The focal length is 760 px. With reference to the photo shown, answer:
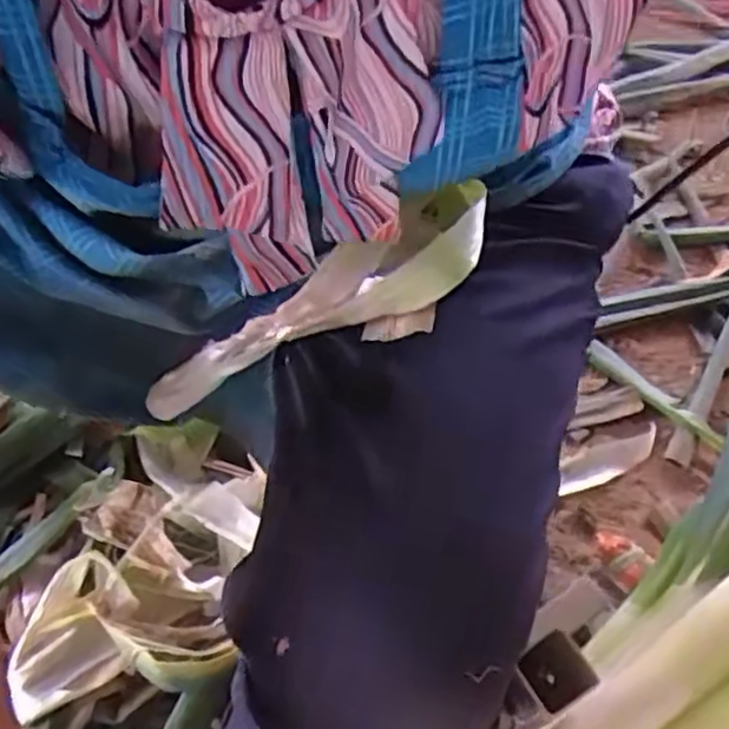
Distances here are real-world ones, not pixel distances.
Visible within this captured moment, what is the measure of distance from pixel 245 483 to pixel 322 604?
1.253 feet

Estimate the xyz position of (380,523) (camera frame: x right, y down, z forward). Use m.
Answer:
(0.006, 0.060, 0.287)

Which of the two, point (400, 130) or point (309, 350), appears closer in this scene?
point (400, 130)

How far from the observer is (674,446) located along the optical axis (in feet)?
2.619

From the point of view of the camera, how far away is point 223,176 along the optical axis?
0.274 meters

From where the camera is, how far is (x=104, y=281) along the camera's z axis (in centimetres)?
39.5

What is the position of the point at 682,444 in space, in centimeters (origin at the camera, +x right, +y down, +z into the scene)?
(33.4, 8.4, 79.7)

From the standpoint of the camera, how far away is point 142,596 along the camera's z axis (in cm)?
60.7

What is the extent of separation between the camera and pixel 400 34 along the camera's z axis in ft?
0.804

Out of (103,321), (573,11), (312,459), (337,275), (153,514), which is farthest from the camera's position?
(153,514)

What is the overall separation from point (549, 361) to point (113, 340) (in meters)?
0.264

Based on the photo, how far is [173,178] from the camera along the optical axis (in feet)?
0.867

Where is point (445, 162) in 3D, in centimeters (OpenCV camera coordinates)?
(3.3, -8.3, 31.3)

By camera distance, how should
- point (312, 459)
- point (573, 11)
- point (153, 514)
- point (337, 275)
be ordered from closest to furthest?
point (573, 11), point (312, 459), point (337, 275), point (153, 514)

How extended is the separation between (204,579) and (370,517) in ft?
1.172

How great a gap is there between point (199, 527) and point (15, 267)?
11.81 inches

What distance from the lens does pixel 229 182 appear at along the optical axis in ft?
0.906

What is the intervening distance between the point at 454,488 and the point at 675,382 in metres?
0.642

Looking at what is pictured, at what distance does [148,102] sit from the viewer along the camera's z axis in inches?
10.16

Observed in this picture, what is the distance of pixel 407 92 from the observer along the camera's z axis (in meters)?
0.261

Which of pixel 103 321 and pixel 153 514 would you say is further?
pixel 153 514

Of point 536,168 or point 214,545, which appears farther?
point 214,545

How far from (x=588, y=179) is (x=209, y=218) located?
0.746ft
